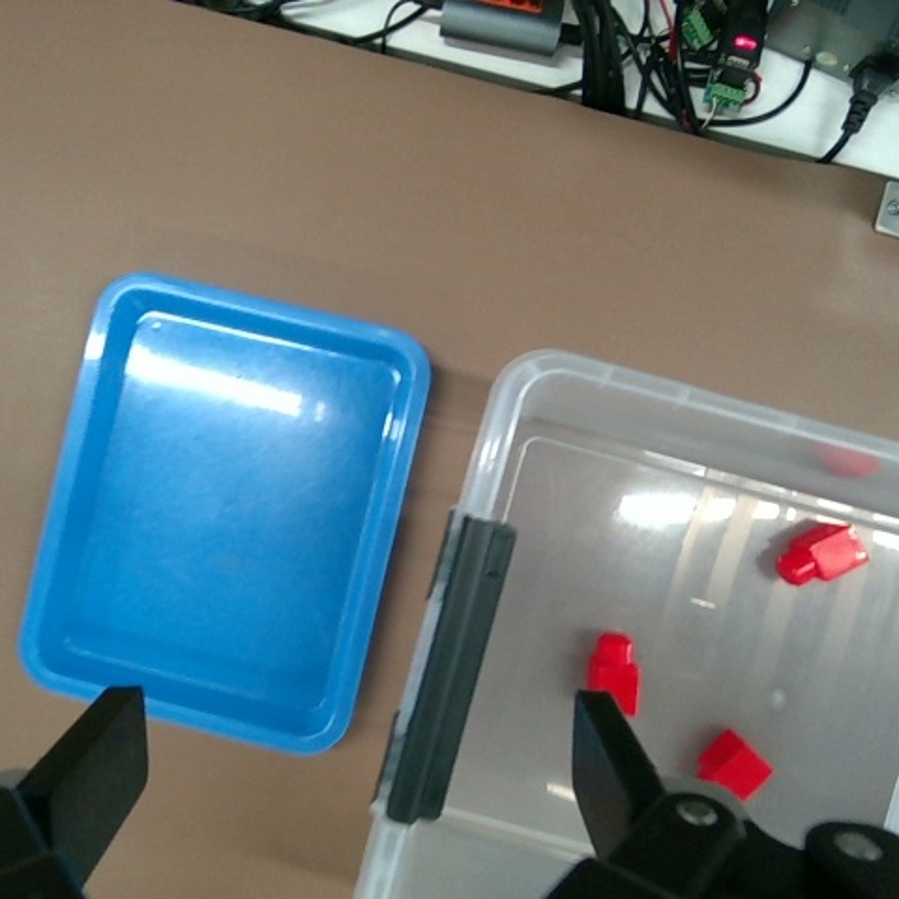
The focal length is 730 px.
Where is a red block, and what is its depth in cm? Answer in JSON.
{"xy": [611, 669], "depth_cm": 54.0}
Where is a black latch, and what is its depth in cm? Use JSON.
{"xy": [446, 692], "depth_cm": 40.8}
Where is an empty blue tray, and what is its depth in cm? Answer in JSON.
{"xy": [73, 562], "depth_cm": 57.7}
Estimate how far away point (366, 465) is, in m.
0.577
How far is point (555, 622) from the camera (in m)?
0.571
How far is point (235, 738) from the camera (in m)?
0.555
